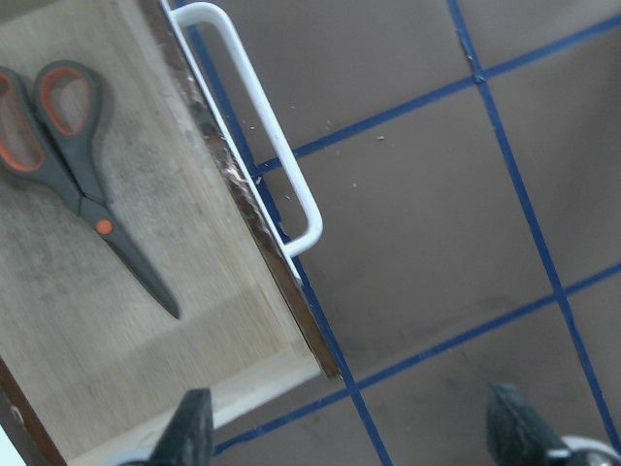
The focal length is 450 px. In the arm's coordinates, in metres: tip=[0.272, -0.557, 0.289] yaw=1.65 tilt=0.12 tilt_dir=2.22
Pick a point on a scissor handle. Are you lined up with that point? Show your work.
Scissor handle: at (68, 94)
Going straight down, the gripper lands at: (315, 325)
Gap right in the image ≈ -0.158 m
Gap up in the image ≈ 0.150 m
Image right, in the arm's axes = (cos(yaw), sin(yaw)) = (cos(1.65), sin(1.65)) = (-0.079, 0.997)
Image up, in the arm's axes = (-sin(yaw), cos(yaw)) = (-0.997, -0.079)
Move = gap right × image right + gap up × image up = -0.158 × (-0.079, 0.997) + 0.150 × (-0.997, -0.079) = (-0.137, -0.169) m
New position = tip + move = (0.272, -0.557) + (-0.137, -0.169) = (0.135, -0.726) m
Length of the move = √((-0.137)² + (-0.169)²) = 0.218 m
Lined up (within 0.02 m)? 0.218 ≥ 0.02, so no
